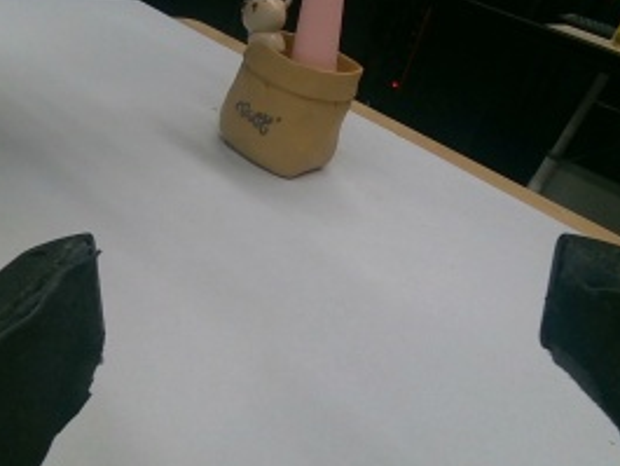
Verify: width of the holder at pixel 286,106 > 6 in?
No
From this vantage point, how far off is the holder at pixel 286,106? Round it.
13 in
